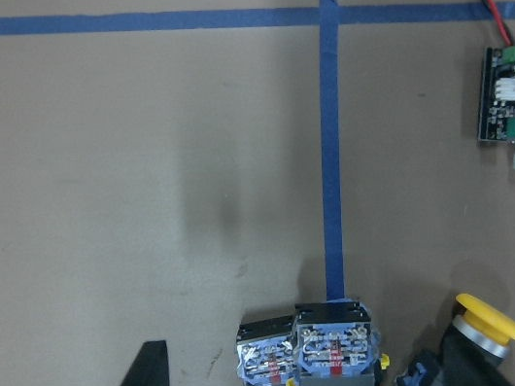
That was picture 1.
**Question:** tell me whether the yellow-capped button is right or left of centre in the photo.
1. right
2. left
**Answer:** 1

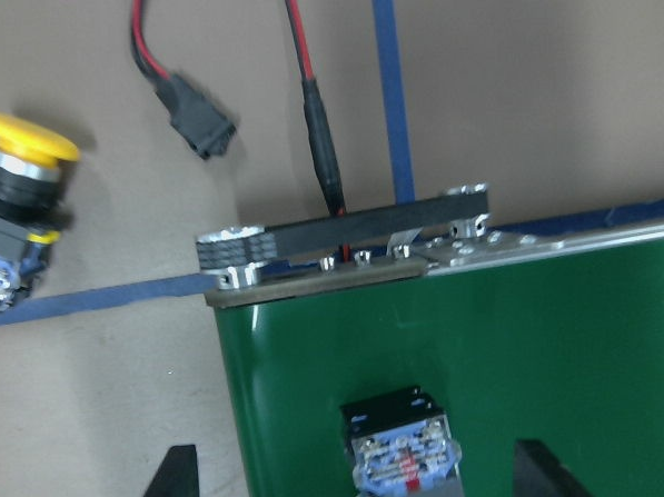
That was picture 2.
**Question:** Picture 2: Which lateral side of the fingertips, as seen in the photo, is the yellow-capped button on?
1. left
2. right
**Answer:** 1

